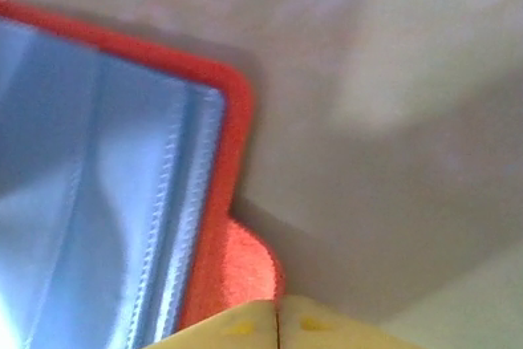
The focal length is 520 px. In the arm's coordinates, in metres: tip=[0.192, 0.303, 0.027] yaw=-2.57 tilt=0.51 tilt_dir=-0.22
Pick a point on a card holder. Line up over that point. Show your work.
Card holder: pixel (78, 175)
Going straight down, the gripper lands at: (305, 290)
Gap right in the image ~ -0.051 m
Gap up in the image ~ 0.024 m
Image right, in the arm's axes = (cos(yaw), sin(yaw)) = (cos(-2.57), sin(-2.57)) = (-0.841, -0.541)
Image up, in the arm's axes = (-sin(yaw), cos(yaw)) = (0.541, -0.841)
Move = gap right * image right + gap up * image up = -0.051 * (-0.841, -0.541) + 0.024 * (0.541, -0.841) = (0.056, 0.007) m
Target = tip + move = (0.192, 0.303) + (0.056, 0.007) = (0.248, 0.310) m
Length of the move = sqrt(0.056**2 + 0.007**2) = 0.056 m
Lined up before moving (within 0.02 m)? 0.056 >= 0.02, so no
